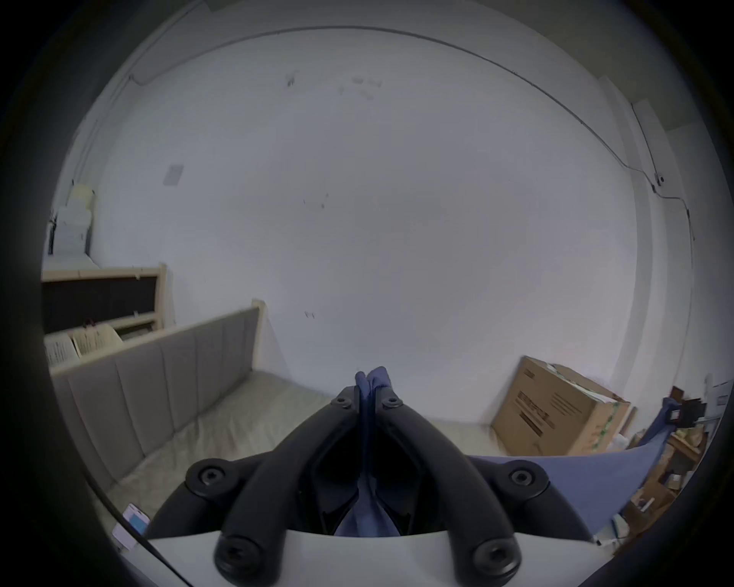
Give the 3D distance separating point (339, 417) and point (436, 208). Roughly is fine.
=> 1107 millimeters
Point (436, 208) is how far from the camera? Roughly is fine.
=> 1007 millimeters
Camera-wise, point (455, 412) or point (462, 437), which is closer?
=> Point (462, 437)
how far away is point (313, 299) from point (447, 294)
Roughly is fine.
=> 679 millimeters
Is point (447, 294) or is point (339, 417) the farther one from the camera?
=> Point (447, 294)
In three-dimensional space, how far apart are point (462, 437) and point (529, 360)? Roughly is fine.
=> 590 millimeters
